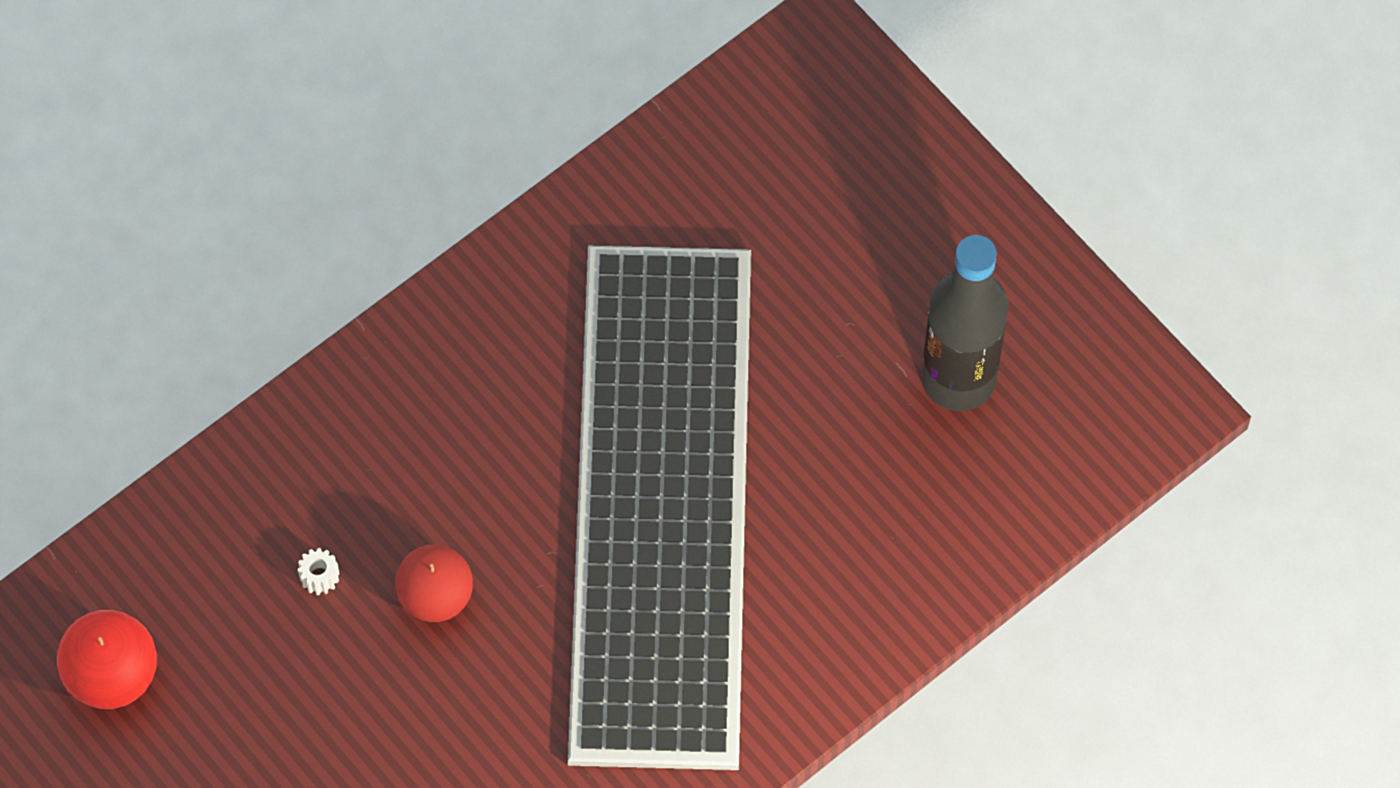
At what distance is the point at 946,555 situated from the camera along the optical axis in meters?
3.624

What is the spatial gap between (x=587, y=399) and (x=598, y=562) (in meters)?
0.139

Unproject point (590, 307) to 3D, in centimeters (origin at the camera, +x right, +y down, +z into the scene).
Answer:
(-8.7, -6.9, 369.1)

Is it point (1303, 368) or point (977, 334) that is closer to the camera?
point (977, 334)

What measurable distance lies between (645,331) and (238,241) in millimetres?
819

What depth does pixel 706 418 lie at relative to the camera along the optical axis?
11.977 feet

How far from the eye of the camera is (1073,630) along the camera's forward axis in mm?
4242

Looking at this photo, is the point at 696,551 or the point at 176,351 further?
the point at 176,351

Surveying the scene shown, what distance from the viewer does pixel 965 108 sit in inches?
175.26

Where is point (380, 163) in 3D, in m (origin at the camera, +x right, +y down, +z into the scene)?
(-0.304, -0.219, 4.425)

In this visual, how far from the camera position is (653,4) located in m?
4.494

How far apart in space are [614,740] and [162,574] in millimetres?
380

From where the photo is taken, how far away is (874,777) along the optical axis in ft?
13.730

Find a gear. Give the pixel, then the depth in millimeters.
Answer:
(316, 563), 3608 millimeters

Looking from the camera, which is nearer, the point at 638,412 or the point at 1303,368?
the point at 638,412

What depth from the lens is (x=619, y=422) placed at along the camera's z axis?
3649mm

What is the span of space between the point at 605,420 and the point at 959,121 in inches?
15.51

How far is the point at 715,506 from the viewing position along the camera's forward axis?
362.1cm
